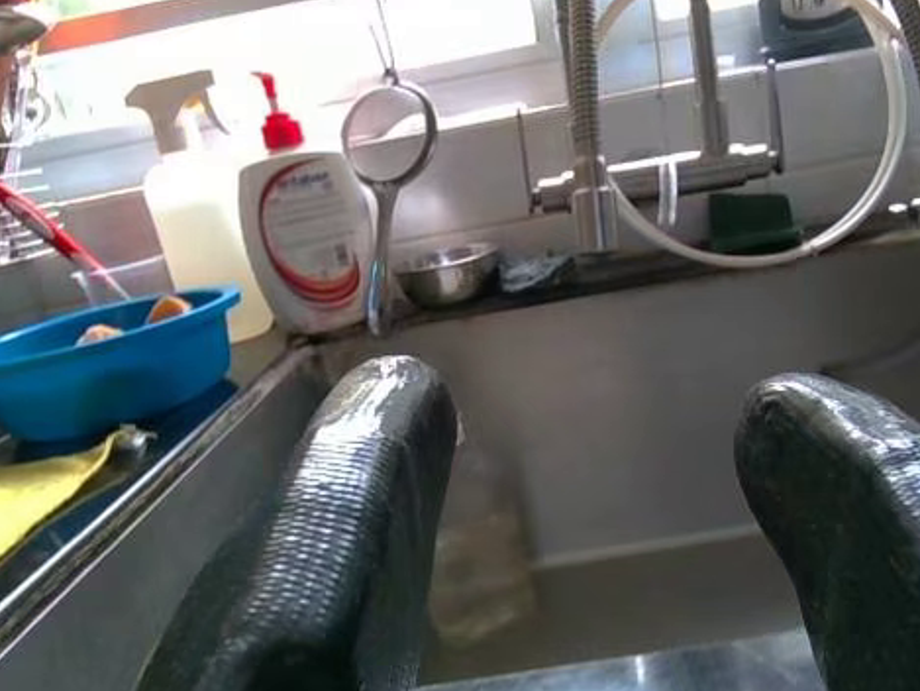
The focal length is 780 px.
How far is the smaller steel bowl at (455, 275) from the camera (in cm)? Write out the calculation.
Actual span ≈ 7.4 cm
Opposite edges: (402, 286), (497, 267)
Span in pixels = √((497 − 402)² + (286 − 267)²) = 97 px
Depth = focal length × actual span ÷ span in pixels = 780 × 7.4 ÷ 97 = 59.5 cm
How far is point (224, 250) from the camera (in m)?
0.598
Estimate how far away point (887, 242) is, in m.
0.585
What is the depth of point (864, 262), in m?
0.590
